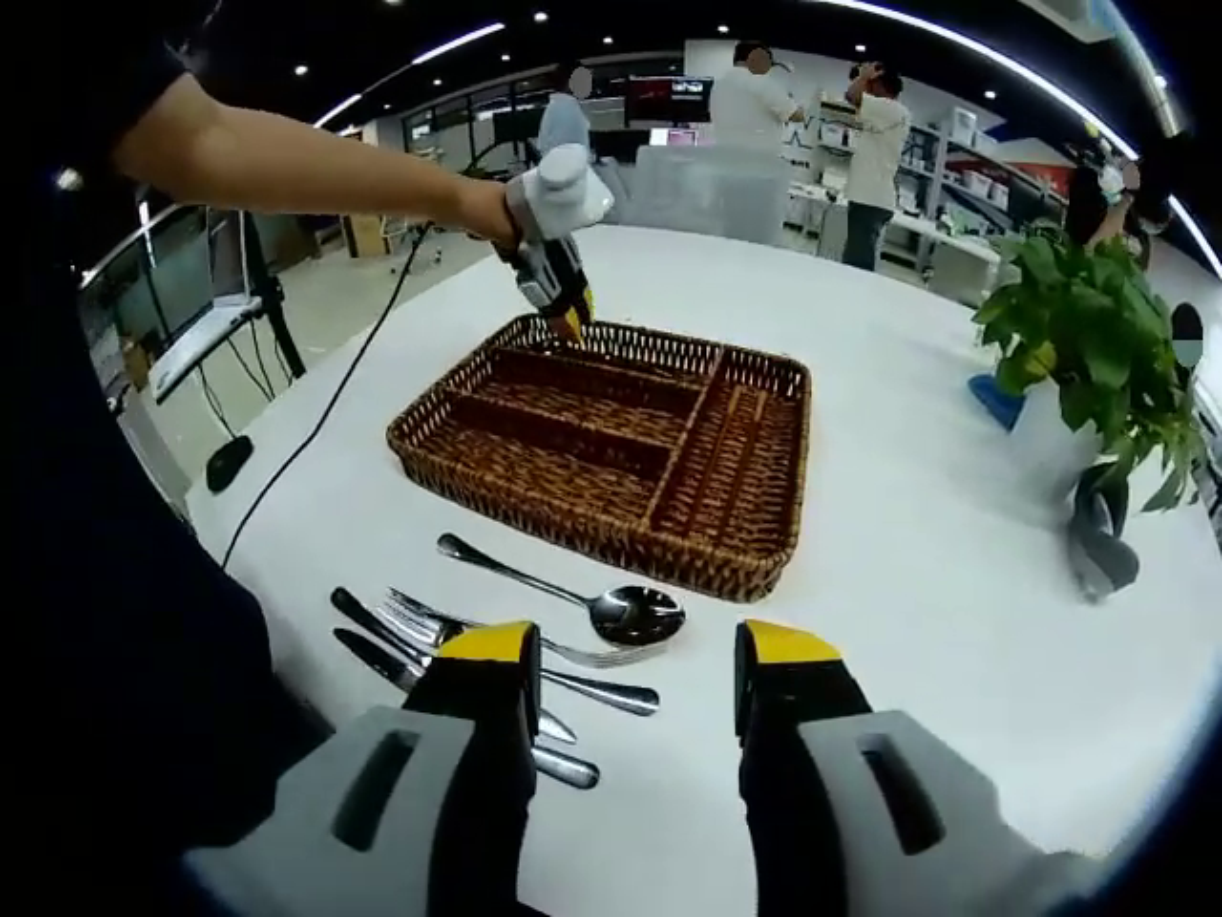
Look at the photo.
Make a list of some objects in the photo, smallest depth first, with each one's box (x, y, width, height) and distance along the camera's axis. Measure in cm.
silver fork: [388, 586, 276, 83]; 23.5 cm
silver spoon: [437, 533, 248, 113]; 23.6 cm
brown wicker basket: [388, 317, 423, 285]; 31.5 cm
computer monitor: [649, 128, 50, 19]; 229.2 cm

